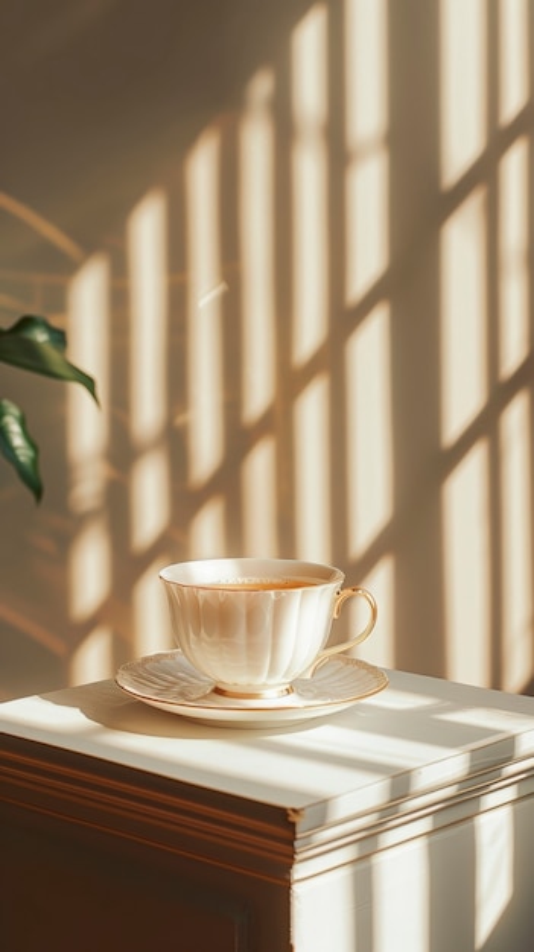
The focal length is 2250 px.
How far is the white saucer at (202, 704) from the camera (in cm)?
121.1
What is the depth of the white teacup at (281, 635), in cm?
117.2
